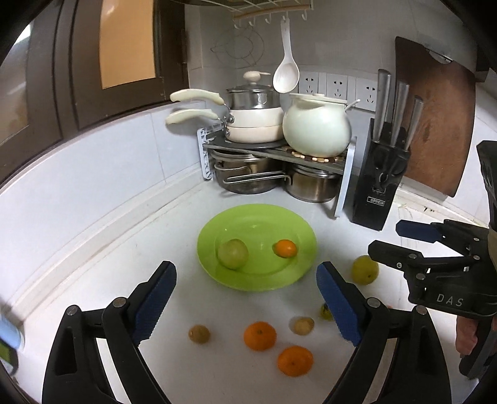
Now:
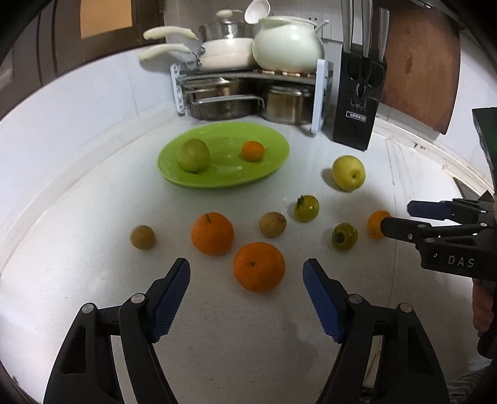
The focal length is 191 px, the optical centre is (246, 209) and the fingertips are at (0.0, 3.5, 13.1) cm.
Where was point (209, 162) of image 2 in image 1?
[247, 259]
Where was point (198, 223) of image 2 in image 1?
[249, 331]
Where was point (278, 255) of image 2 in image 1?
[309, 354]
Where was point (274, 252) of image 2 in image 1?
[307, 353]
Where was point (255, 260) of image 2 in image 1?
[294, 361]
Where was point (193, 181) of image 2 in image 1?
[236, 284]
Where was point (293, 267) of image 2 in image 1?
[320, 360]
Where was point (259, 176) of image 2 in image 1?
[293, 281]
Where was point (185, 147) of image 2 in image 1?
[226, 246]
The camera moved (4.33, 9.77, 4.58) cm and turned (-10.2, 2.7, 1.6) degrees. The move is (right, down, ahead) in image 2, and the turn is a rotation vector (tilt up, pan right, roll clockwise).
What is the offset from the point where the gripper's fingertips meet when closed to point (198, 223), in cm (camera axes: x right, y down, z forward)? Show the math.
Same point in image 1: (249, 331)
Lens distortion: too large to triangulate
Depth by eye: about 17.0 cm
Right of the camera = (x - centre x) * depth / focal length = (198 - 246) * 17.0 / 191 = -4.3 cm
Down from the camera = (y - centre y) * depth / focal length = (223 - 209) * 17.0 / 191 = 1.2 cm
Offset = (right, down, depth) - fingertips = (-4.3, 1.2, 17.0) - (0.0, 3.5, 13.1) = (-4.3, -2.3, 3.9) cm
Between the fingers? no
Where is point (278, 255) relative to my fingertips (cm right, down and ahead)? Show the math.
Same point in image 1: (309, 354)
Lens distortion: too large to triangulate
Depth by eye: about 14.8 cm
Right of the camera = (x - centre x) * depth / focal length = (278 - 246) * 14.8 / 191 = 2.5 cm
Down from the camera = (y - centre y) * depth / focal length = (255 - 209) * 14.8 / 191 = 3.6 cm
Offset = (right, down, depth) - fingertips = (2.5, 3.6, 14.8) - (0.0, 3.5, 13.1) = (2.5, 0.1, 1.7) cm
Between the fingers? no
